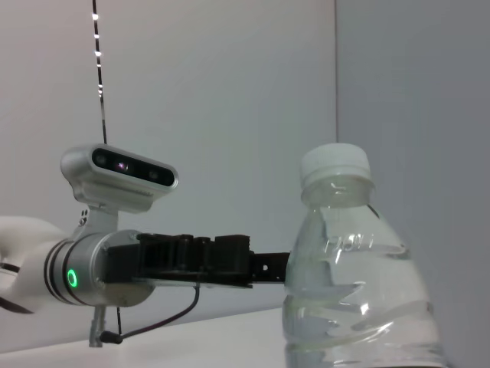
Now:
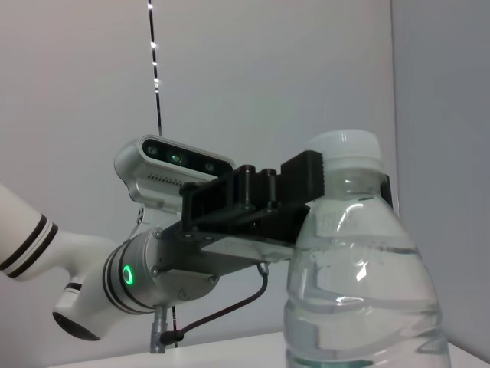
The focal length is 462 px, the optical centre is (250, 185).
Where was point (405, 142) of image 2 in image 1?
[350, 135]
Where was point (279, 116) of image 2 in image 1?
[231, 106]
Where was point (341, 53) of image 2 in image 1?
[292, 45]
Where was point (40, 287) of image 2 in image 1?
out of view
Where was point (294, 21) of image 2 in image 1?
[247, 12]
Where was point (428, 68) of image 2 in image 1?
[372, 65]
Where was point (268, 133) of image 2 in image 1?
[220, 123]
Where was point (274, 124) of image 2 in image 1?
[226, 114]
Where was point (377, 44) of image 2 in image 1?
[326, 38]
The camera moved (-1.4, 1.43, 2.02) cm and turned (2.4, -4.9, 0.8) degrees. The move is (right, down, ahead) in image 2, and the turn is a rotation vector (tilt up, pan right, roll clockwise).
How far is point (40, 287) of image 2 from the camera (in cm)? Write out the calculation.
In image 1: out of view, so can't triangulate
Depth by eye: about 68.6 cm
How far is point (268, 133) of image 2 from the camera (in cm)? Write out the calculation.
In image 1: (220, 123)
Lens distortion: small
Without the rotation = (220, 123) rotated by (-2.4, 4.9, -0.8) degrees = (259, 143)
Shift in y = 143 - 133 = 10 px
Pixels from centre = 143 - 185 = -42 px
Depth = (focal length * move down - pixels from centre * move ahead) / shift = (462 * 1.43 - (-42) * 2.02) / 10 = (660.66 - (-84.84)) / 10 = 745.5 / 10 = 74.5 cm
